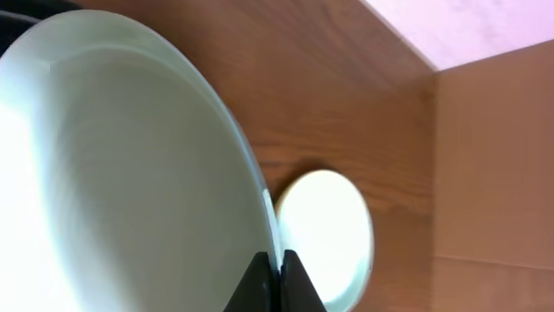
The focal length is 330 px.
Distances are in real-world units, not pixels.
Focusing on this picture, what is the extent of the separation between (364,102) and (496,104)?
271 millimetres

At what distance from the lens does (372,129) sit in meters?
0.567

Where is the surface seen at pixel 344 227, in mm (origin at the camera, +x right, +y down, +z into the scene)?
(96, 102, 468)

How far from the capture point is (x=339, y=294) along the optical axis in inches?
17.49

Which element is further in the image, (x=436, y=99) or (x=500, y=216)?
(x=436, y=99)

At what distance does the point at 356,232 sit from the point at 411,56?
0.430 m

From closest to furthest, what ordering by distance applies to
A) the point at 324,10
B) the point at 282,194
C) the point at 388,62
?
the point at 282,194 → the point at 324,10 → the point at 388,62

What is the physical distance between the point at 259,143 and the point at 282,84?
0.093 m

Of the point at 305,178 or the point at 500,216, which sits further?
the point at 500,216

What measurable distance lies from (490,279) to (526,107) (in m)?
0.308

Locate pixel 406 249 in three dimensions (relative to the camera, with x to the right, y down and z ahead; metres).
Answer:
(0.238, 0.172, 0.599)

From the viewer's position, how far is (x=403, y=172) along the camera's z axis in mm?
624

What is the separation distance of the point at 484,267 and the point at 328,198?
347 millimetres

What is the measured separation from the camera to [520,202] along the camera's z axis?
0.554m

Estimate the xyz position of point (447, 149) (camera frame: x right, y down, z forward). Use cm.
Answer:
(34.6, -1.2, 66.4)

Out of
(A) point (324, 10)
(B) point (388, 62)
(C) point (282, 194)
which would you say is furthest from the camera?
(B) point (388, 62)

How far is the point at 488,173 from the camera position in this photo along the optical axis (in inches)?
23.64

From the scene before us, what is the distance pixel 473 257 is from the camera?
0.585m

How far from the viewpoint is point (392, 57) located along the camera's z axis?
64.7cm

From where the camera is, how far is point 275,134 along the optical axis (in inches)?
16.45

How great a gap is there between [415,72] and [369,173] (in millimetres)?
295

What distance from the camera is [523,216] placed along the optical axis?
21.56 inches
